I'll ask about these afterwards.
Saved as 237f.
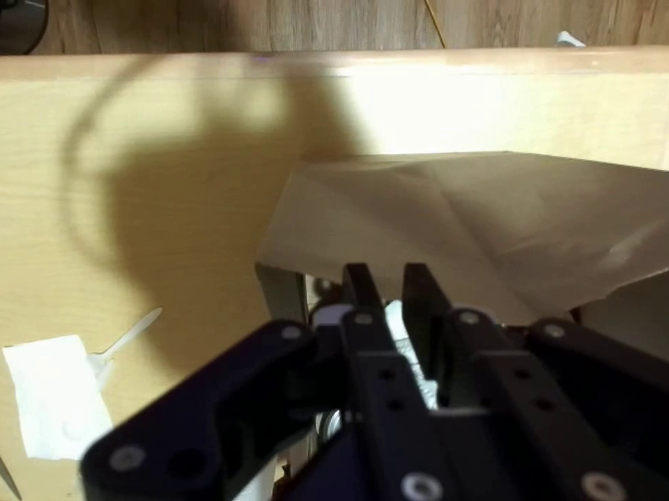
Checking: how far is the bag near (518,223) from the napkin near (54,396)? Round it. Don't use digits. sixty-one centimetres
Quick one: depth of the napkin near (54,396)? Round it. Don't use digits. sixty-three centimetres
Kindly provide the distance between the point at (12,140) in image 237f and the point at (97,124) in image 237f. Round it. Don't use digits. ten centimetres
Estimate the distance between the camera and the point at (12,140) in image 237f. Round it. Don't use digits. fifty-three centimetres
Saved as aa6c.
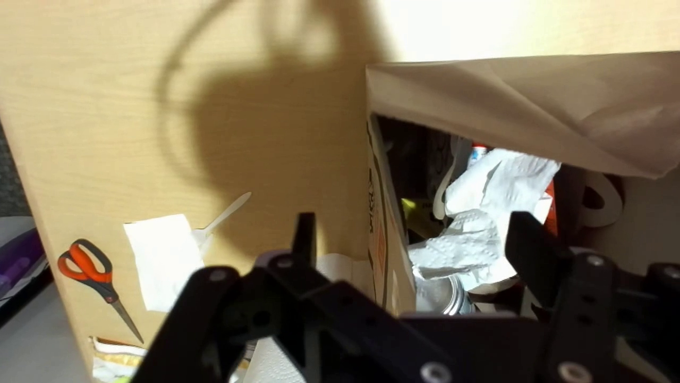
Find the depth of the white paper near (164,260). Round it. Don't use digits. sixty-two centimetres
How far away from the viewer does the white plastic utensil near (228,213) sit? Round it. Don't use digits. fifty-nine centimetres
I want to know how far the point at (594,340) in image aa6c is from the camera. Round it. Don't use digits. eight centimetres
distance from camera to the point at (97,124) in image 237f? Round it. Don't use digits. fifty-three centimetres
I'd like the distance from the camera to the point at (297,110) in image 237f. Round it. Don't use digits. fifty-three centimetres
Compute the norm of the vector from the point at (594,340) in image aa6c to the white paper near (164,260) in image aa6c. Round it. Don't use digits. sixty-four centimetres
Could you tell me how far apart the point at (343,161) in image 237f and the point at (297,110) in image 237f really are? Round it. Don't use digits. seven centimetres
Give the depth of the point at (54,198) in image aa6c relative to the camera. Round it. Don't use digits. fifty-nine centimetres
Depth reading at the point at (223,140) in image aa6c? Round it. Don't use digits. fifty-four centimetres
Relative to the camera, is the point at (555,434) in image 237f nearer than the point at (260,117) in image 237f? yep
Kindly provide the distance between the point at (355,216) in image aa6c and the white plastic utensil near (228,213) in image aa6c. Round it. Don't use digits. nineteen centimetres
